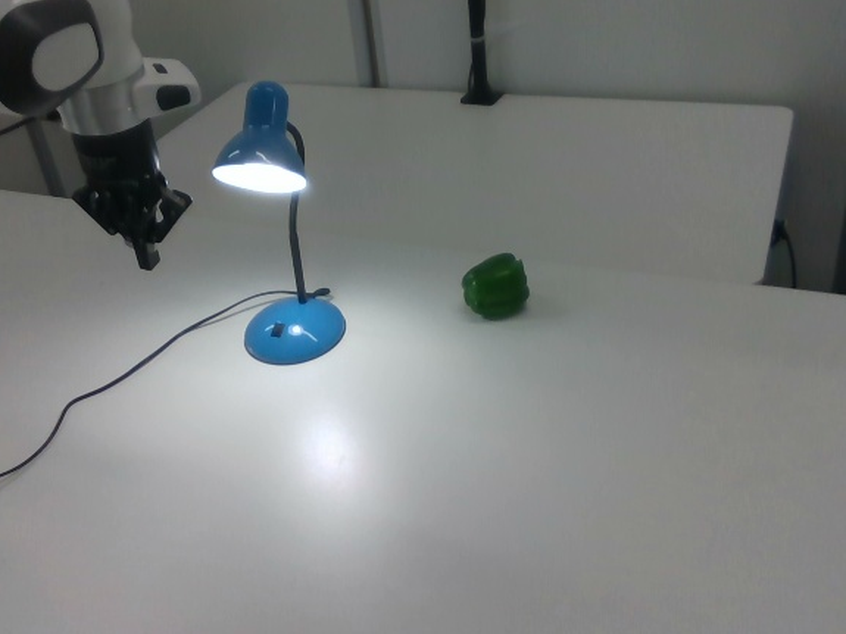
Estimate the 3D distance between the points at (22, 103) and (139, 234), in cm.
23.9
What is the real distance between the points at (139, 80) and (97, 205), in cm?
16.9
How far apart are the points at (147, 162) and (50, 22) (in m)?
0.191
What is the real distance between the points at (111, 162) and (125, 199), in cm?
5.4
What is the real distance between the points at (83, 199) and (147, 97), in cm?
15.7
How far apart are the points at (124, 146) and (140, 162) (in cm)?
2.5
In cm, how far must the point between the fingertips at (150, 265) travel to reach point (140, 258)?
2.1
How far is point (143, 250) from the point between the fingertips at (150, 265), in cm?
3.1
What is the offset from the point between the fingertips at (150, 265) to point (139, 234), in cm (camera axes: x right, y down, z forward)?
-0.2, -3.1, -4.2
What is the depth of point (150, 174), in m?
0.876
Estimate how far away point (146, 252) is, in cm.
94.5
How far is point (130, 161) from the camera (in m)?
0.852
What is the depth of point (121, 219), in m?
0.915
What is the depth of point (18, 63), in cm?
68.9
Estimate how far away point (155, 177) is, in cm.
88.3
